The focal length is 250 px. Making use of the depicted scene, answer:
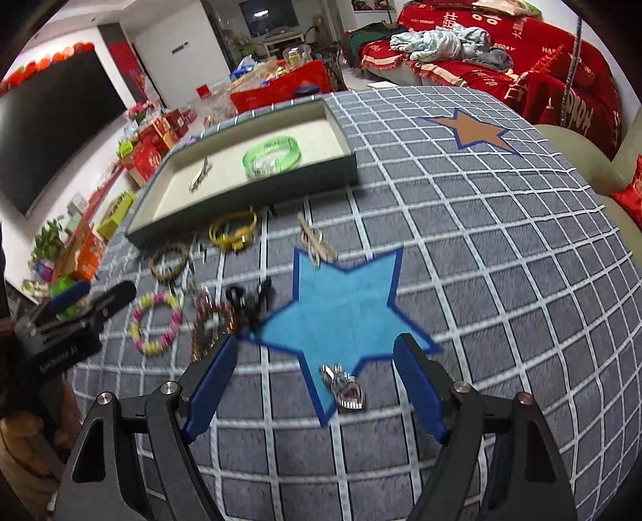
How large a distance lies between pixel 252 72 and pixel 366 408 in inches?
48.39

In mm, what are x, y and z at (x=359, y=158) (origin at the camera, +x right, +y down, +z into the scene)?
(53, -134, 261)

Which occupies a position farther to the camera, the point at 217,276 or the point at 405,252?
the point at 217,276

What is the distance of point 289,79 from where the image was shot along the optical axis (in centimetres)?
63.5

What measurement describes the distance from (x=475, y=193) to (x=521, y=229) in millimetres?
60

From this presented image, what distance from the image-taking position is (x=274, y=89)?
2.029ft

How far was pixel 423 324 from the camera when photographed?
0.151 m

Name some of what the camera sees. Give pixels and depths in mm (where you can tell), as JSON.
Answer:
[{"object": "silver heart pendant", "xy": [345, 387], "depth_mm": 137}, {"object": "cloth", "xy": [502, 241], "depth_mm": 166}, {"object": "pink-and-yellow bead bracelet", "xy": [156, 323]}, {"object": "wooden peg", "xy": [314, 241], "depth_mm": 206}, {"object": "green translucent bracelet", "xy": [272, 155]}, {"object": "yellow bracelet", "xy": [234, 233]}]

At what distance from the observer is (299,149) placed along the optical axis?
281mm

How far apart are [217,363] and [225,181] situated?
27.1 cm

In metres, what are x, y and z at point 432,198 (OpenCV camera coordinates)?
(0.111, -0.072, 0.206)

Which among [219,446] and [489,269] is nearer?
[219,446]

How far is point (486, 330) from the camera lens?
0.445 feet

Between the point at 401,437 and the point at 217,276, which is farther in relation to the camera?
the point at 217,276

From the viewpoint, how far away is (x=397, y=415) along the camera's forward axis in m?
0.124

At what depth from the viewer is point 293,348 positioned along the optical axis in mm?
163

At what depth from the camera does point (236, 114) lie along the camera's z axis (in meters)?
0.751

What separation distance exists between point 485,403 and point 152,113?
310.2 centimetres
